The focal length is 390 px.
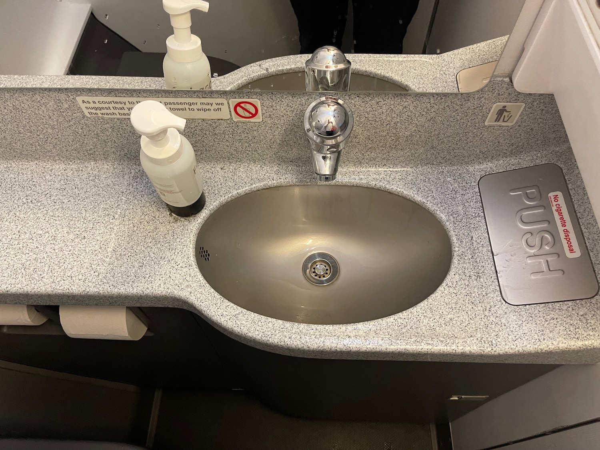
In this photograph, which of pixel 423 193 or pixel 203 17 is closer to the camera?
pixel 203 17

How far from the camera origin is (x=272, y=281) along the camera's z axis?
760 mm

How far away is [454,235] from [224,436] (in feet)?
3.34

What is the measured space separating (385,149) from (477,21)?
0.24 meters

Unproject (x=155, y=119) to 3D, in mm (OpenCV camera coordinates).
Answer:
(-190, -139, 507)

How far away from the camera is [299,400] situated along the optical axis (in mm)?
974

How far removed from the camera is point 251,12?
58cm

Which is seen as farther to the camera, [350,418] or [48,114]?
[350,418]

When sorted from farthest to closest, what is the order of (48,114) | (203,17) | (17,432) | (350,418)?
(350,418)
(17,432)
(48,114)
(203,17)

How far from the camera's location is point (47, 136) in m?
0.72

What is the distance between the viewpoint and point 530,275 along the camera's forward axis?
0.58m

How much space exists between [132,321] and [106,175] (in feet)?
0.94

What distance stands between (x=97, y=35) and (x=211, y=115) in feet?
0.67

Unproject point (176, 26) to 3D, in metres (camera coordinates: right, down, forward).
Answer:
(-0.17, -0.28, 0.54)

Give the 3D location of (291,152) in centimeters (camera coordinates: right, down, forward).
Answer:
(-2, -14, 73)

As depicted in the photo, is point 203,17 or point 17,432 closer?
point 203,17

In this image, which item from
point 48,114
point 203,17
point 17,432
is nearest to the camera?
point 203,17

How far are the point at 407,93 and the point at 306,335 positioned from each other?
42cm

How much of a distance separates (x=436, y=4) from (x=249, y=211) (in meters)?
0.46

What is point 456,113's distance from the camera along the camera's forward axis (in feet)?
2.14

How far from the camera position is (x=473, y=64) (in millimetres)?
612

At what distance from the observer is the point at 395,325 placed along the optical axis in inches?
22.1

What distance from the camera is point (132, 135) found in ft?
2.33
